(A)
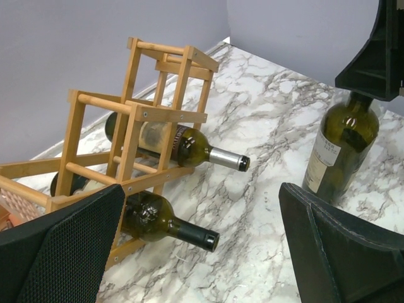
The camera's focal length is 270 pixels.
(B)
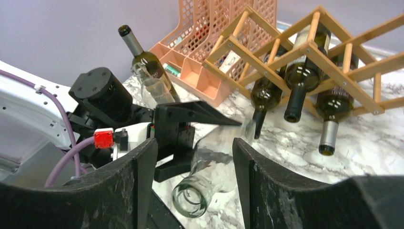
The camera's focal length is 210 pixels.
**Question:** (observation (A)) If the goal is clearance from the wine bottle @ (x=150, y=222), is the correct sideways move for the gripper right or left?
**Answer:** right

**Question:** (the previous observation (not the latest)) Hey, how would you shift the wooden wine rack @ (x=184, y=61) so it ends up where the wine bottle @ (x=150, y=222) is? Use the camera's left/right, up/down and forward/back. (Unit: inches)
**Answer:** 1.8 left, then 9.9 down, then 1.5 back

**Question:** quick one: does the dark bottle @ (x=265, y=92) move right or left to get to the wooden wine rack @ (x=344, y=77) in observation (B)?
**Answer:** right

